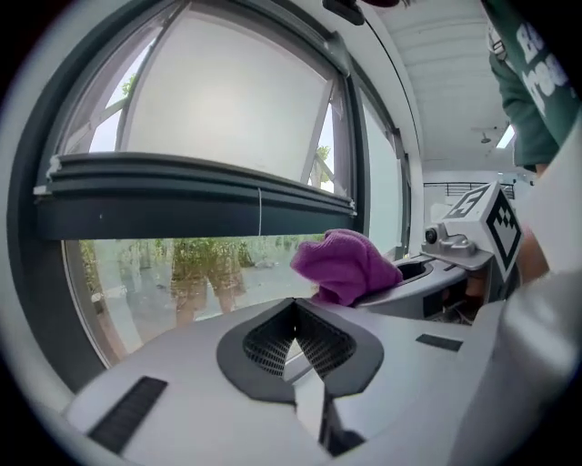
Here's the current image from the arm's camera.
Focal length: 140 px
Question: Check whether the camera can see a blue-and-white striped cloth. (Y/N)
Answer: N

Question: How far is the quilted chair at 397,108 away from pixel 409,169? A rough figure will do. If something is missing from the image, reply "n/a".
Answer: n/a

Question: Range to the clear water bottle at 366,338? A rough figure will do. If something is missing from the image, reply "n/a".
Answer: n/a

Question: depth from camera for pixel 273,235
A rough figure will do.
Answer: Approx. 11 inches

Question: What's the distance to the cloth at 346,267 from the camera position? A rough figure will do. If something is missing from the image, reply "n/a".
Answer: Approx. 4 inches

